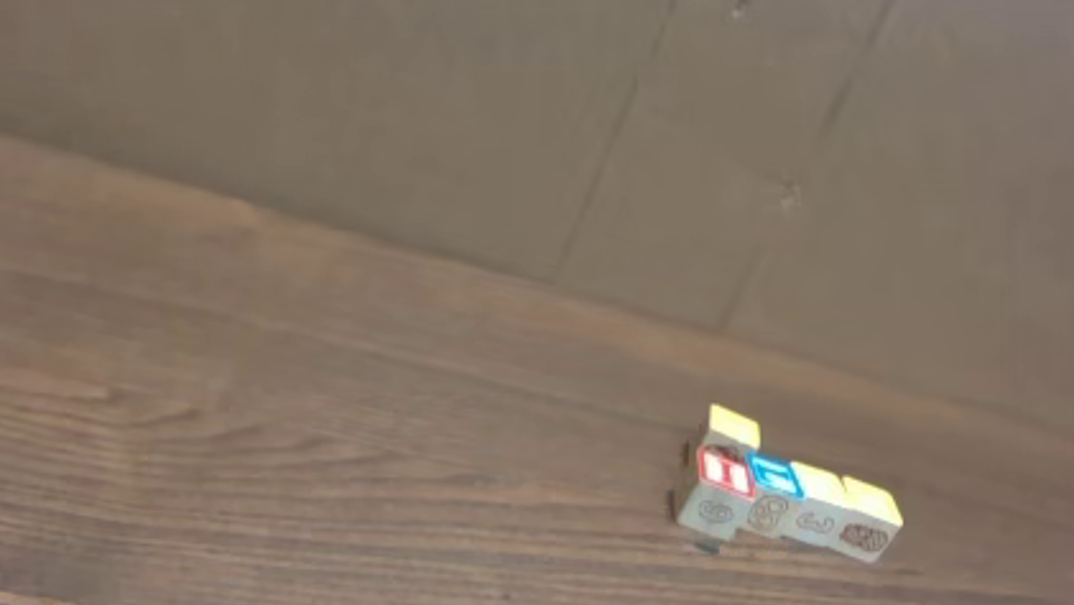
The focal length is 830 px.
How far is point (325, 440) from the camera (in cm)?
39.2
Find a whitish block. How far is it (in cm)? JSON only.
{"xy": [868, 529], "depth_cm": 44.7}
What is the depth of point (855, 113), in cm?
58.9
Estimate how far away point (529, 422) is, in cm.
46.4
